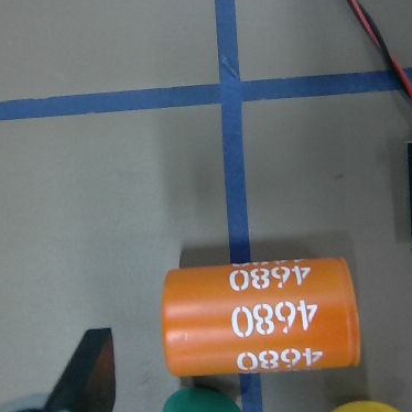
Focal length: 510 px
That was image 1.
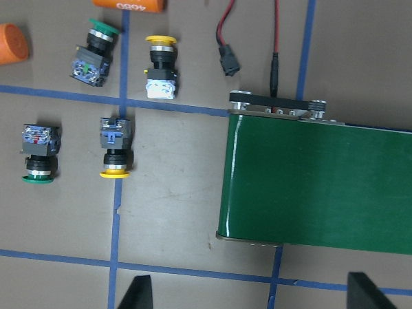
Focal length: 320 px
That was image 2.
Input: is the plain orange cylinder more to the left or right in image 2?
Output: left
